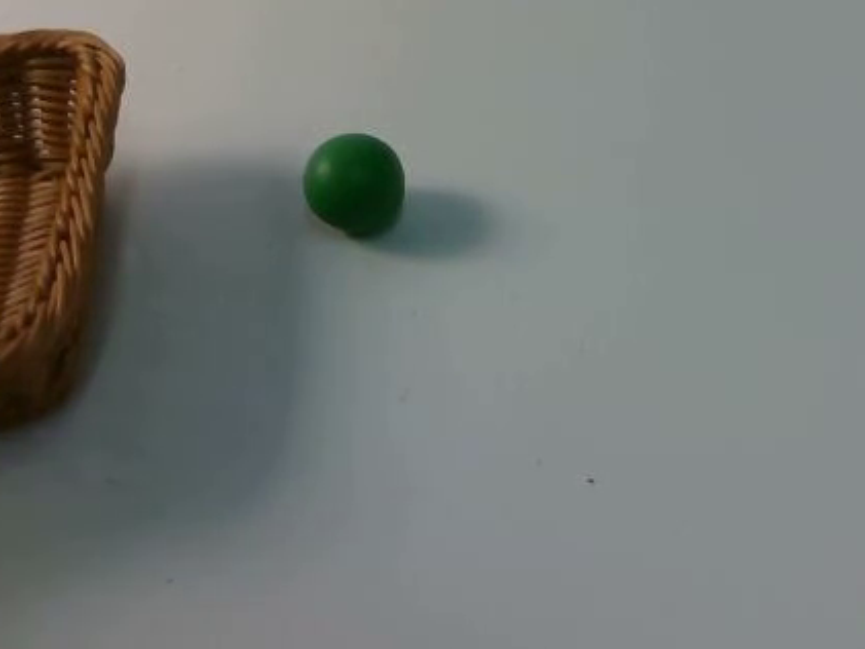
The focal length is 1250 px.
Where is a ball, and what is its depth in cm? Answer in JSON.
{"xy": [354, 183], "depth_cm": 53.3}
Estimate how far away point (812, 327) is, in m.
0.50
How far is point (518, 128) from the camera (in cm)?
59.8
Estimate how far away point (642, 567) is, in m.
0.44
